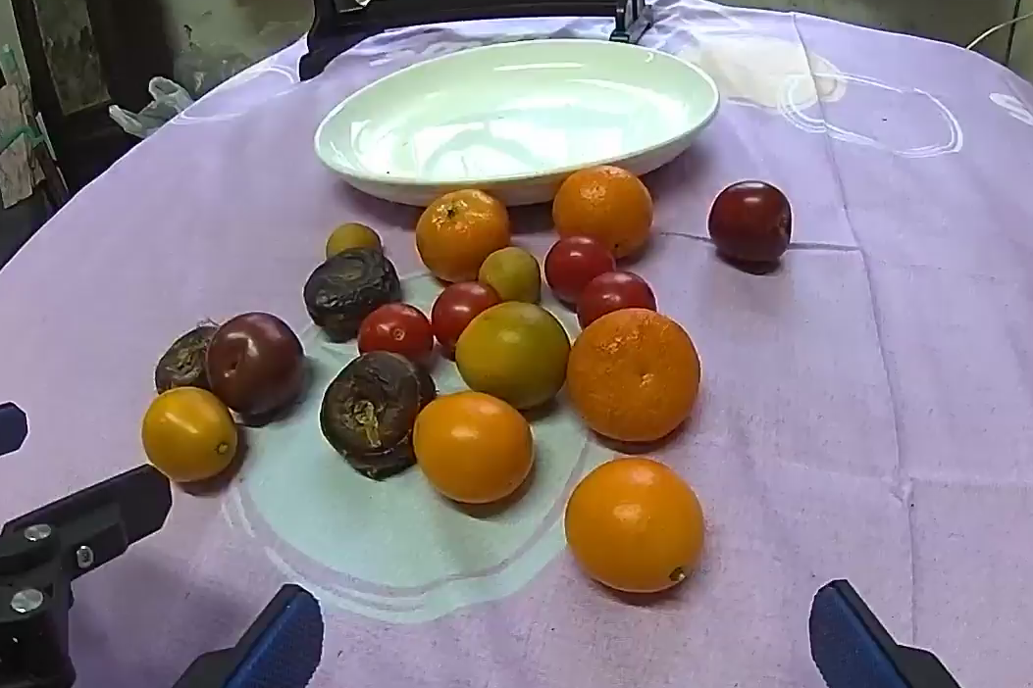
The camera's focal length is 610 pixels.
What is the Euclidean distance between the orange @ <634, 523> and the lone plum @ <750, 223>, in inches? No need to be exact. 6 in
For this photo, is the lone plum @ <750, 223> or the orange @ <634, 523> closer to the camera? The orange
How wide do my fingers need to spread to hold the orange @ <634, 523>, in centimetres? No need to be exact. 4 cm
